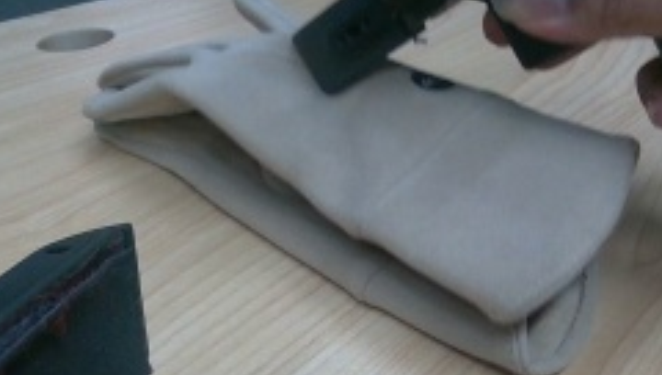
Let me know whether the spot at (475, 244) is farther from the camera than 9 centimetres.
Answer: Yep
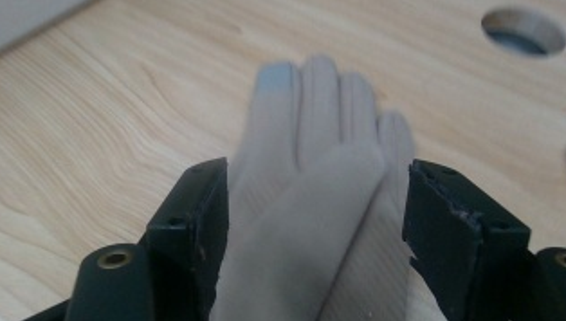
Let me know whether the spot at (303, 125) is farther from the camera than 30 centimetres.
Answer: Nope
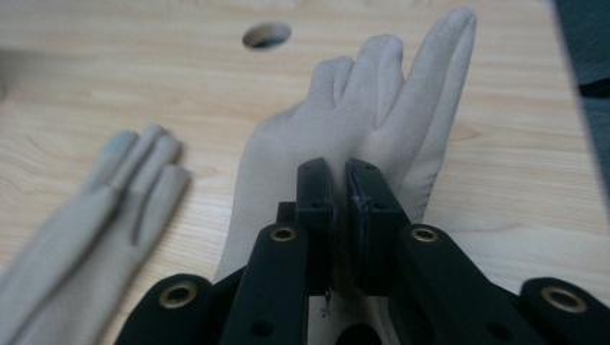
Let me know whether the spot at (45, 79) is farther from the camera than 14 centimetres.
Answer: Yep
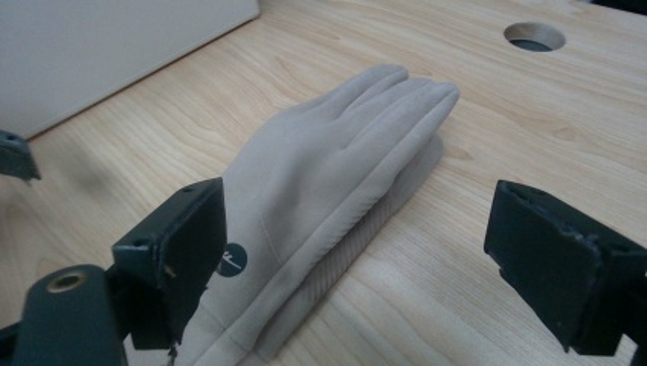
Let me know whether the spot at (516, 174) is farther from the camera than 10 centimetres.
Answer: Yep
